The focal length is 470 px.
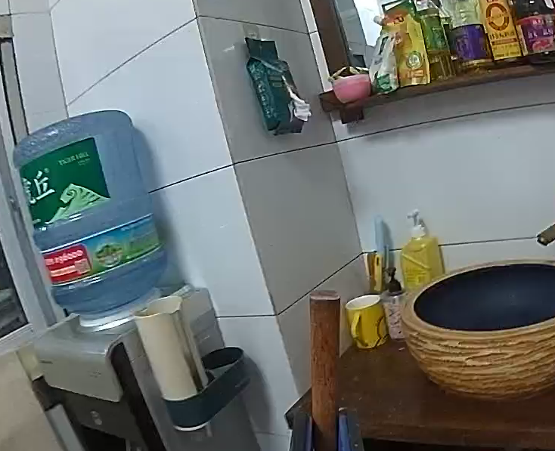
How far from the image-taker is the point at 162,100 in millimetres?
911

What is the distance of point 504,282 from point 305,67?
2.229 ft

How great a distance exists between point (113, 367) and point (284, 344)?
341 mm

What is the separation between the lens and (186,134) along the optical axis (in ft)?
2.941

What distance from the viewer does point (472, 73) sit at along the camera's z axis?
2.811 feet

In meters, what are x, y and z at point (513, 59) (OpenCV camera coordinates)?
(0.453, -0.352, 0.804)

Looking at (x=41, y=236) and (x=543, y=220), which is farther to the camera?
(x=543, y=220)

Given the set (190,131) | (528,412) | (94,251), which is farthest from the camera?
(190,131)

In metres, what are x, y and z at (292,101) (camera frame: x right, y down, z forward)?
(0.026, -0.251, 0.916)

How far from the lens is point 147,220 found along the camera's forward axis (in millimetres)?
908

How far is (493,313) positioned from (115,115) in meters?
0.864

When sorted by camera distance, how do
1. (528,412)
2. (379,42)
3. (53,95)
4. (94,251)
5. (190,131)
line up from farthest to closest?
(53,95)
(379,42)
(190,131)
(94,251)
(528,412)

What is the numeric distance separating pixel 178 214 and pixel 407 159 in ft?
1.778

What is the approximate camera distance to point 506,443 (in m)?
0.589

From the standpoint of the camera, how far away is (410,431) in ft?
2.273

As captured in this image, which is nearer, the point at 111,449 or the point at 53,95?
the point at 111,449

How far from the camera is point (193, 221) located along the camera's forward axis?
944 mm

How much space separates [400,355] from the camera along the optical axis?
0.954 metres

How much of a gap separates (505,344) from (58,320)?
98.5 cm

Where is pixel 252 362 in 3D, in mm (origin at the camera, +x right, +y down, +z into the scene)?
(-56, 288, 958)

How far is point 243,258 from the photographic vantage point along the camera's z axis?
89.4 centimetres

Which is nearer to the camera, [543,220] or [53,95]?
[543,220]

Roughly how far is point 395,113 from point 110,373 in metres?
0.834
